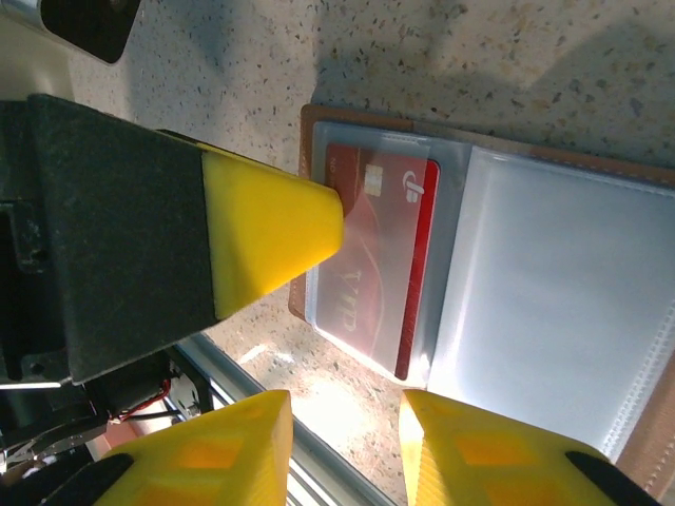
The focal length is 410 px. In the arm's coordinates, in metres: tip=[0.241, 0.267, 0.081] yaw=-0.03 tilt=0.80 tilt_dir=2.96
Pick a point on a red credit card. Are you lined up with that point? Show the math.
Red credit card: at (369, 287)
Where the gripper would land if lowered vertically: (478, 318)
Offset right in the picture ~ -0.047 m
Offset up in the picture ~ -0.004 m
Picture right, in the arm's axes = (cos(yaw), sin(yaw)) = (cos(-0.03), sin(-0.03)) = (1.000, -0.030)
Picture up, in the arm's axes = (-sin(yaw), cos(yaw)) = (0.030, 1.000)
Move = offset right * picture right + offset up * picture up = -0.047 * (1.000, -0.030) + (-0.004) * (0.030, 1.000) = (-0.047, -0.003) m
Target = tip + move = (0.241, 0.267) + (-0.047, -0.003) = (0.194, 0.264) m
Length of the move = sqrt((-0.047)**2 + (-0.003)**2) = 0.047 m
Lined up (within 0.02 m)? 0.047 >= 0.02, so no
